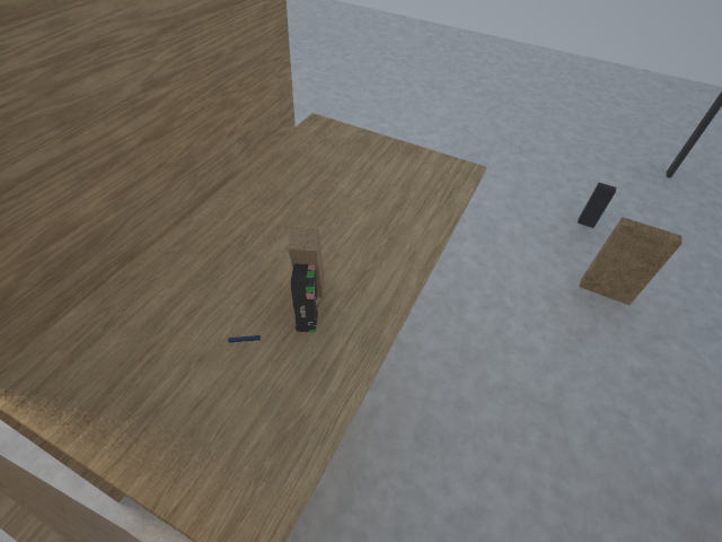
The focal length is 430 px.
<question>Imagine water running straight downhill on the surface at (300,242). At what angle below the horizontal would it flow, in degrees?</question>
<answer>17</answer>
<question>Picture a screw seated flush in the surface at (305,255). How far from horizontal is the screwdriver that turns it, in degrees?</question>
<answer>16</answer>
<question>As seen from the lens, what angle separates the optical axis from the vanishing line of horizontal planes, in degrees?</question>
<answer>48</answer>
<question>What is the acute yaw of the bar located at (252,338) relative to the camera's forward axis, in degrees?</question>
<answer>79</answer>
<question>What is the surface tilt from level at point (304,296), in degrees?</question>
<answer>90</answer>
